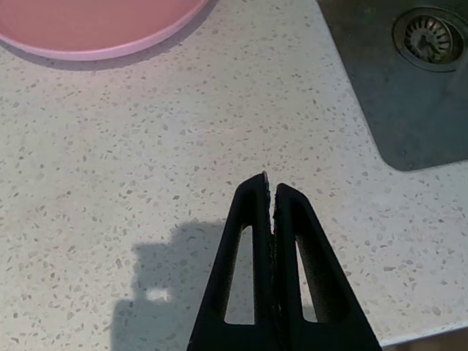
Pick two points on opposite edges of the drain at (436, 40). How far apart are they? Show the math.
Real size ≈ 10.2 cm
Opposite edges: (397, 19), (461, 54)
Size in the image = √((461 - 397)² + (54 - 19)²) = 73 px
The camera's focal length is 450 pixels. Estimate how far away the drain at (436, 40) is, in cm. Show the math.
Distance = focal length · real size / size in the image = 450 · 10.2 / 73 = 62.9 cm
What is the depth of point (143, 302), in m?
0.26
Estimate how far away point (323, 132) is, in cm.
30.3
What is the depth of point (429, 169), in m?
0.29
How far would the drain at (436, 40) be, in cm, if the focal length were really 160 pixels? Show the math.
Distance = focal length · real size / size in the image = 160 · 10.2 / 73 = 22.4 cm
